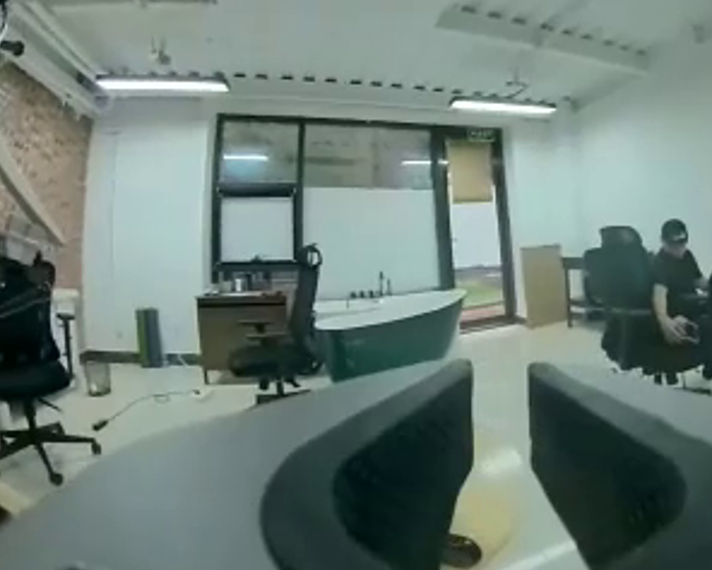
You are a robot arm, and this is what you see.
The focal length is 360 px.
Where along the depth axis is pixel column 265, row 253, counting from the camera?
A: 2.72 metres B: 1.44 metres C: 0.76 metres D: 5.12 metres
D
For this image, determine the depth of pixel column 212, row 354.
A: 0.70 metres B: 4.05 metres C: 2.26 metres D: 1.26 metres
B
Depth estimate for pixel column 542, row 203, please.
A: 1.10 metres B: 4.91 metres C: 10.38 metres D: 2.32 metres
B
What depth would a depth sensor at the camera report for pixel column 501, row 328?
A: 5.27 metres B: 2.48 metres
A
